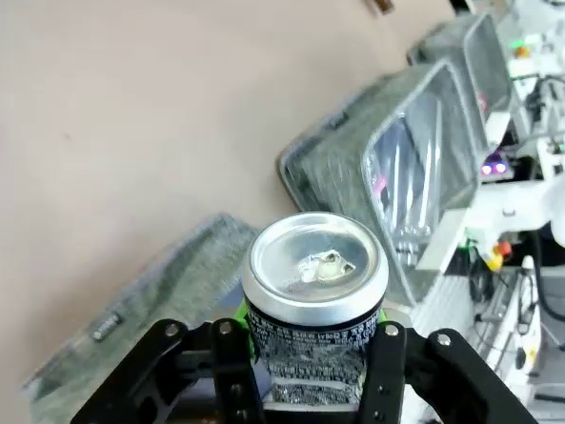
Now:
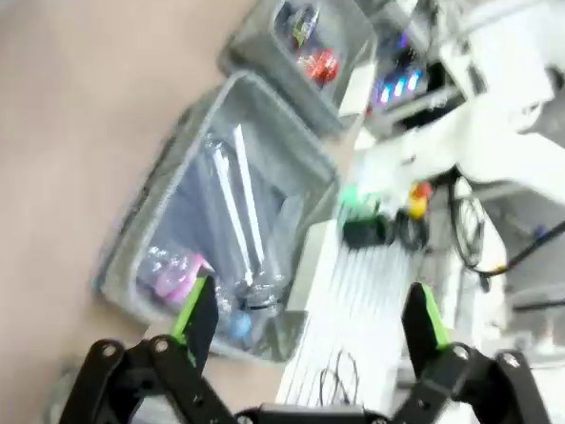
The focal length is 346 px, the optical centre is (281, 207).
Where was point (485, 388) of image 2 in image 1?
on the gripper
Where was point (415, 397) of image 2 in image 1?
on the gripper
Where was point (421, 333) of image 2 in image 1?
on the gripper
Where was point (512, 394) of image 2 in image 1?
on the gripper
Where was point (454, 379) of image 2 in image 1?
on the gripper
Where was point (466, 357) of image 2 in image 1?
on the gripper
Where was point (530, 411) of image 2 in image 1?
on the gripper
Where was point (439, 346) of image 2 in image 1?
on the gripper
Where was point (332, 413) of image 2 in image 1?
on the gripper
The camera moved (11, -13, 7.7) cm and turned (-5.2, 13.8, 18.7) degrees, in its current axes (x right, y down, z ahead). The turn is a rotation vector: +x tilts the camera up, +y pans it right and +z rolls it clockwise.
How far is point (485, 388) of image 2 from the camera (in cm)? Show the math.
Match in image 1: it moves with the camera, so can't triangulate
Depth: about 8.1 cm
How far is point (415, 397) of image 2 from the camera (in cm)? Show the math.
Match in image 1: it moves with the camera, so can't triangulate
Depth: about 7.2 cm
